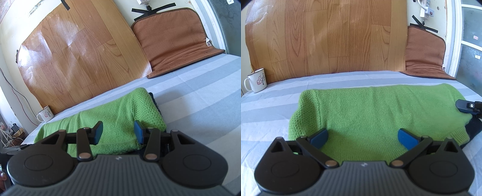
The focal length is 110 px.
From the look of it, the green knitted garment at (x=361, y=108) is seventeen centimetres from the camera.
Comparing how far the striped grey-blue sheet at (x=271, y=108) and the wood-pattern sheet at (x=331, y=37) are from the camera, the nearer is the striped grey-blue sheet.
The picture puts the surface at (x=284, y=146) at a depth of seven centimetres.
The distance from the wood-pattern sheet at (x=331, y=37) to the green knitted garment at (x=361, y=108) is thirty-five centimetres.
